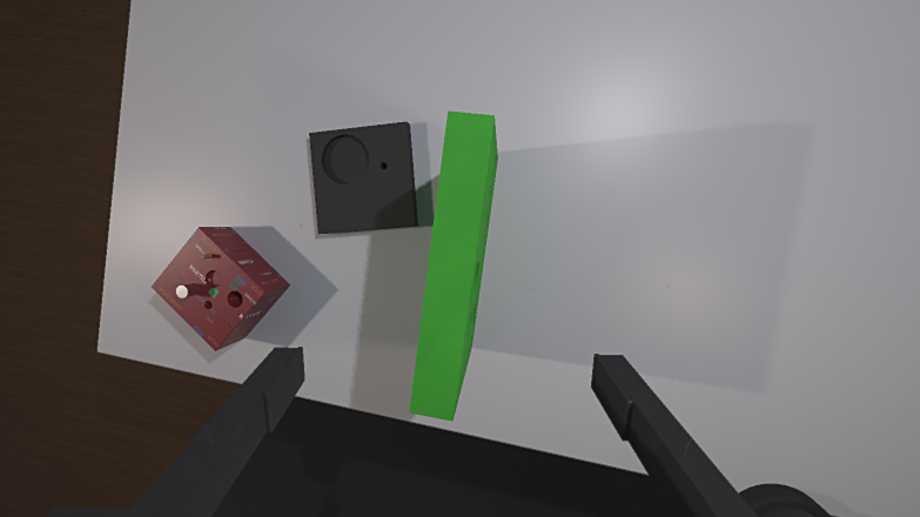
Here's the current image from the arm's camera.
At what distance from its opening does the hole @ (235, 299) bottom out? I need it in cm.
1.4cm
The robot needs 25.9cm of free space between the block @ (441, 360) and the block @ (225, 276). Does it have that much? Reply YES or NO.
NO
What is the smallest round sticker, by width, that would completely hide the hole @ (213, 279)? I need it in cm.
1.7cm
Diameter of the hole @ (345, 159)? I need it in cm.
4.7cm
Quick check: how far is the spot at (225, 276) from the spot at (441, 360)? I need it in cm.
24.4cm
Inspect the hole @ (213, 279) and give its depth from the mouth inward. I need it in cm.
0.4cm
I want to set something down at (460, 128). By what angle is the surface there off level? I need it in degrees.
0°
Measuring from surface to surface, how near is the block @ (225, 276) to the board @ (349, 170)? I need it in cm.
6.2cm
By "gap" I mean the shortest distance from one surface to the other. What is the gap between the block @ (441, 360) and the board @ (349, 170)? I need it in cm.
4.0cm
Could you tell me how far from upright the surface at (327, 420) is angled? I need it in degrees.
0°
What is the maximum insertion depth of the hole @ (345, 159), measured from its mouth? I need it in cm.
0.6cm
